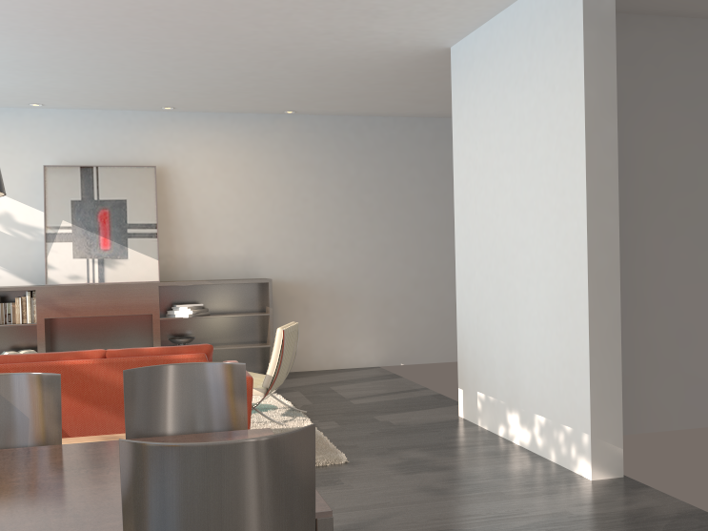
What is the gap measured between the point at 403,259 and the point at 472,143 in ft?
13.4

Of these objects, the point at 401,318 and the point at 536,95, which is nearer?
the point at 536,95

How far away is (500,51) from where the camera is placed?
6176mm

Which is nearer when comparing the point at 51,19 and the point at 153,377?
the point at 153,377

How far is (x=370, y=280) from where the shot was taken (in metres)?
10.6

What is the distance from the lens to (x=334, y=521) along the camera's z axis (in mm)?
4416

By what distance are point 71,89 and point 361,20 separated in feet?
12.2

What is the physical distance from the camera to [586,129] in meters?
5.01

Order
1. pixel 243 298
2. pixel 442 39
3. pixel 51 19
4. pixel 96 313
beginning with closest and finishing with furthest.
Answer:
pixel 51 19 → pixel 442 39 → pixel 96 313 → pixel 243 298

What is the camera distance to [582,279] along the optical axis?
508 cm

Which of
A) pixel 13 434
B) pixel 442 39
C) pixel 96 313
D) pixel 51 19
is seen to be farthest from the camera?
pixel 96 313

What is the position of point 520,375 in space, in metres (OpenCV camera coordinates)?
(1.19, 0.78, 5.97)

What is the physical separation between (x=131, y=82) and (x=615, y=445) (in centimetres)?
579

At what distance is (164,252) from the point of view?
10029mm

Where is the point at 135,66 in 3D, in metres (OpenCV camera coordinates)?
(-1.95, -1.78, 7.71)

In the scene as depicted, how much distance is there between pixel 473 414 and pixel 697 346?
1845mm

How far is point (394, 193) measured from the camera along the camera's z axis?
10698 millimetres

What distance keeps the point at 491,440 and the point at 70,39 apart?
4.50m

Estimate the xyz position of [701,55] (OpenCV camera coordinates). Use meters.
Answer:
(2.67, -1.61, 6.39)

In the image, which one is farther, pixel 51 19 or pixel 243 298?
pixel 243 298

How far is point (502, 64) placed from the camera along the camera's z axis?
6.15 meters

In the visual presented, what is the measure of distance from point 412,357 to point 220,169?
11.0 feet

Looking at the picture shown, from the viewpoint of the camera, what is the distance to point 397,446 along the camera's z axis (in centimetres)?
612
